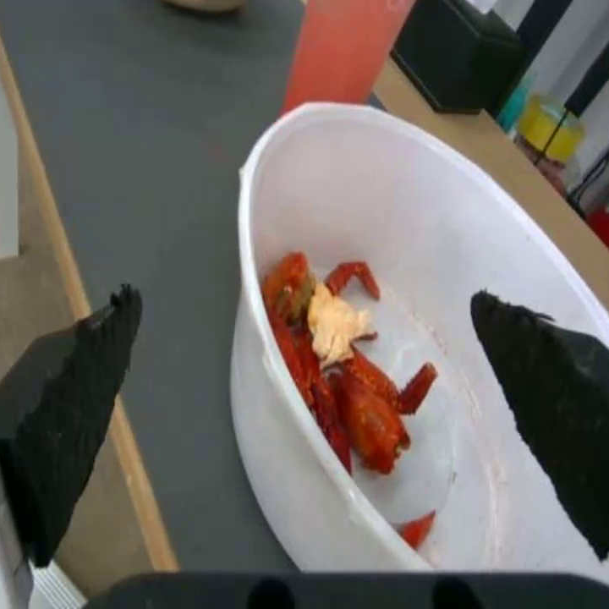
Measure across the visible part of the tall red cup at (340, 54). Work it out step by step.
True size: about 6.6 cm
Endpoints: (297, 44), (383, 64)
Apparent size = sqrt((383 - 297)^2 + (64 - 44)^2) = 88 px
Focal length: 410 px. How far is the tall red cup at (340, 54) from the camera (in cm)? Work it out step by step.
Depth = focal length * true size / apparent size = 410 * 6.6 / 88 = 30.8 cm
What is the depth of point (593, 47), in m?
1.066
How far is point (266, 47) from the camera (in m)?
0.506
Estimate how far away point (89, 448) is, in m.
0.098
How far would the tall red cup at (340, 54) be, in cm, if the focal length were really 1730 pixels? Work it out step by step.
Depth = focal length * true size / apparent size = 1730 * 6.6 / 88 = 129.8 cm
